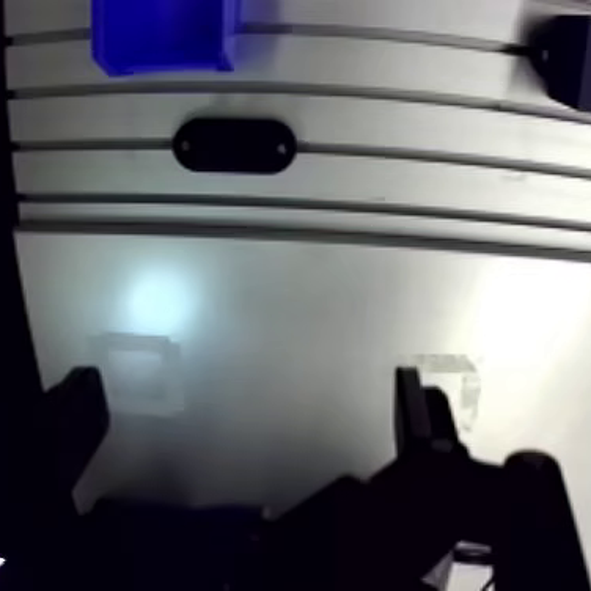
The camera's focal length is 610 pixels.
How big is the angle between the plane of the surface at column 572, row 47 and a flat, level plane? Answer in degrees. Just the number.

84

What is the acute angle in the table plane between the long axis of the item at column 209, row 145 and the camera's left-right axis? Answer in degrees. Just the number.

1

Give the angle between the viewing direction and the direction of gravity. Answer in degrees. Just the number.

24

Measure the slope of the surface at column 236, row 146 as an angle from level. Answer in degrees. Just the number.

20

